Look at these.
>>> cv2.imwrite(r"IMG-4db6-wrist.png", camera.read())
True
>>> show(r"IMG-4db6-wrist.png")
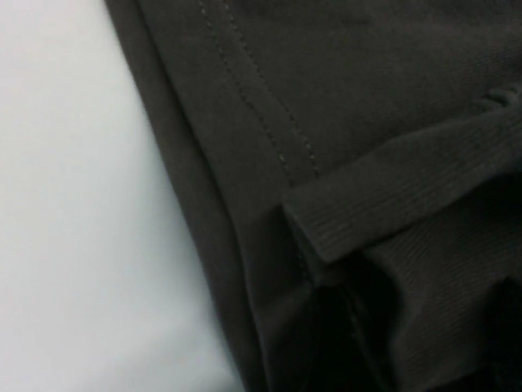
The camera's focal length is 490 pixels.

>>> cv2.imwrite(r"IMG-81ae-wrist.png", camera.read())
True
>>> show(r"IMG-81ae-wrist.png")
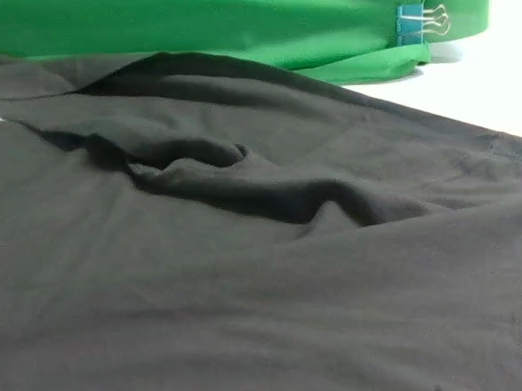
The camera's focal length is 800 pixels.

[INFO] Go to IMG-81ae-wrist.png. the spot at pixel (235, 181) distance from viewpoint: 49.9 centimeters
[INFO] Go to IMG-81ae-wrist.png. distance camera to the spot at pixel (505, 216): 47.2 centimeters
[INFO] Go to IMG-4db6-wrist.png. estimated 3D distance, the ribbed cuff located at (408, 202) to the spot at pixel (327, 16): 6.3 centimeters
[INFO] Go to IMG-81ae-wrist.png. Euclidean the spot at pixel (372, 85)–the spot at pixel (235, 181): 21.2 centimeters
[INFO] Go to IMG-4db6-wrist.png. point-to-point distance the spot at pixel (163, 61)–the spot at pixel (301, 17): 4.2 centimeters
